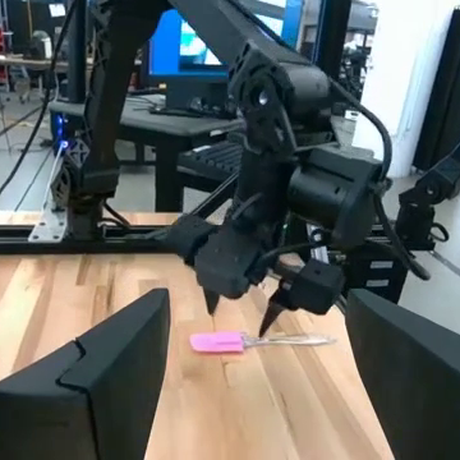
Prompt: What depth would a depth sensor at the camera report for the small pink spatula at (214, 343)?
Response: Approx. 48.4 centimeters

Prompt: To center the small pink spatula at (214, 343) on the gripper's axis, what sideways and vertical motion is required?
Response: 2.1 centimeters left, then 23.0 centimeters down

